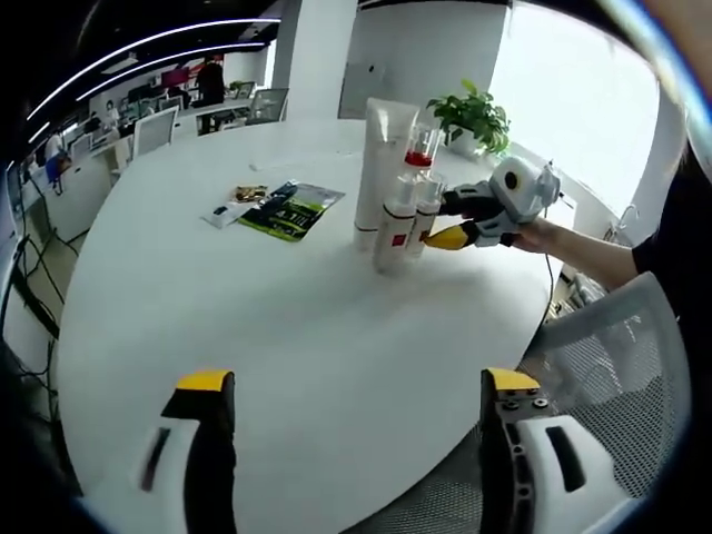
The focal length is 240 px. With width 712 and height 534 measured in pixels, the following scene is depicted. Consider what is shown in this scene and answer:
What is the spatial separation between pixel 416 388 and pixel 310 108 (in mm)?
3096

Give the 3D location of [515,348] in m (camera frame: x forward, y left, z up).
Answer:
(0.226, -0.187, -0.098)

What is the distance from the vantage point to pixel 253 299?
227mm

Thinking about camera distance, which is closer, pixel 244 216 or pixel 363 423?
pixel 363 423

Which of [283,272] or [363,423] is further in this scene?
[283,272]

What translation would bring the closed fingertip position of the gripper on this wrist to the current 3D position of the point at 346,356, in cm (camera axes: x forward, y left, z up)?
(7.7, 1.0, -3.0)

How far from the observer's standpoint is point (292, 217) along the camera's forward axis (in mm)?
337

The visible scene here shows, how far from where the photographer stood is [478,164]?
84.7 cm

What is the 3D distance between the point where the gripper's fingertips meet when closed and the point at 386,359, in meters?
0.09

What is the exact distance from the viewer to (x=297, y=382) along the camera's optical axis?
177 mm

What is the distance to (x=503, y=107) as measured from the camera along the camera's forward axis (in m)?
1.65

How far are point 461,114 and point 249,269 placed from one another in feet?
3.31

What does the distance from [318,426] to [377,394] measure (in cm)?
5.7

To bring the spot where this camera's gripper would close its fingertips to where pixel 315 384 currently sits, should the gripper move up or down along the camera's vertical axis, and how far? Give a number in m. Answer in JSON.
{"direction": "down", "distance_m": 0.048}

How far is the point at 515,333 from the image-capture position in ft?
0.80

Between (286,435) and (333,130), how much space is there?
3.091 feet

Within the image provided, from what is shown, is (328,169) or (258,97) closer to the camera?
(328,169)

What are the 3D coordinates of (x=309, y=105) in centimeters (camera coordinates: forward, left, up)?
(234.3, 62.3, 199.3)

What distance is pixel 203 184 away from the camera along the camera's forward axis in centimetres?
39.4

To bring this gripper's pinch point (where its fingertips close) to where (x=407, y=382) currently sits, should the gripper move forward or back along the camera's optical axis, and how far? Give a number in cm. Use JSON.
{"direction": "forward", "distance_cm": 6.6}

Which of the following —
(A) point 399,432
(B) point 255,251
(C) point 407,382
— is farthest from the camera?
(B) point 255,251

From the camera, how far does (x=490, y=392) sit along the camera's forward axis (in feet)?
0.27

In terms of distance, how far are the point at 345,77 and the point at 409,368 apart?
3.99m

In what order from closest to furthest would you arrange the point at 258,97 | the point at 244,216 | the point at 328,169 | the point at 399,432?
the point at 399,432
the point at 244,216
the point at 328,169
the point at 258,97

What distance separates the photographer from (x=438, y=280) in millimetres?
288

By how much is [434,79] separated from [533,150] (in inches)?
54.61

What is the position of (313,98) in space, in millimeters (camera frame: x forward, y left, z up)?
(2295, 579, 2067)
